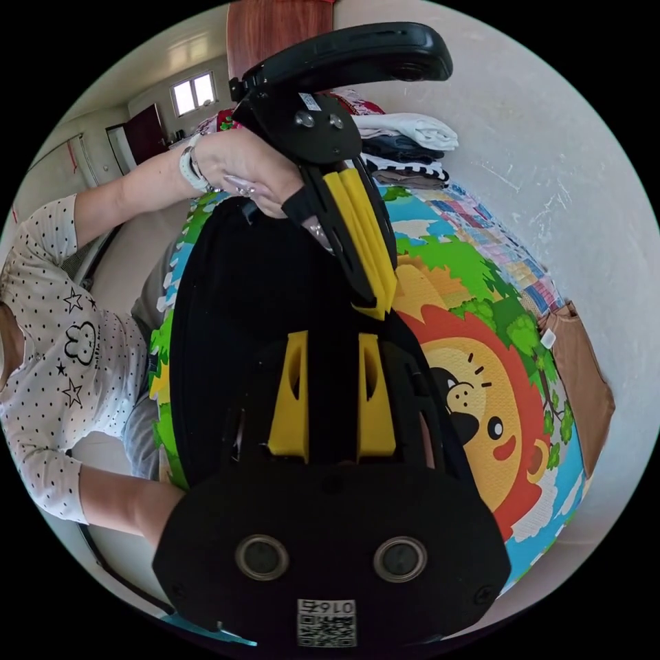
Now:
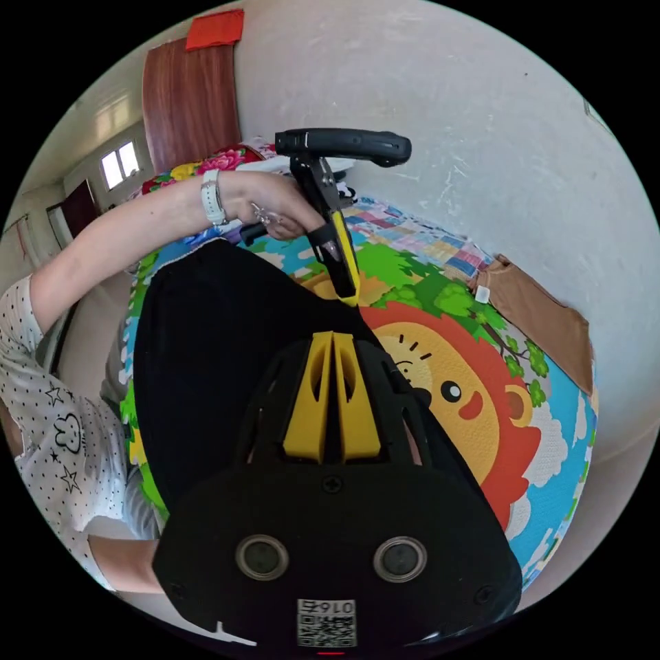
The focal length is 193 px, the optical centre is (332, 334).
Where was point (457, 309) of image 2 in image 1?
[524, 345]
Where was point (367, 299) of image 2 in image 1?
[447, 302]
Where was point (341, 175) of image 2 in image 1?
[438, 155]
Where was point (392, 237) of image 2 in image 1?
[479, 240]
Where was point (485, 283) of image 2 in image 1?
[552, 327]
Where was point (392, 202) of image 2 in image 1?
[484, 201]
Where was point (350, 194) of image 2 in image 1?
[444, 177]
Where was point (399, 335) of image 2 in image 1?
[469, 353]
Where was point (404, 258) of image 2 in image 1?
[489, 268]
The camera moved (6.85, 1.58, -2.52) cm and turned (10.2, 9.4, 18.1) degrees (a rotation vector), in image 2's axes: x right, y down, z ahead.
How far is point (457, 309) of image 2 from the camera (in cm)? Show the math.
Match in image 1: (524, 345)
Lens distortion: too large to triangulate
Depth ≈ 37.0 cm
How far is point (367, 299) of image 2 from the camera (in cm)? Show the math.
Match in image 1: (447, 302)
Lens distortion: too large to triangulate
Depth ≈ 38.7 cm
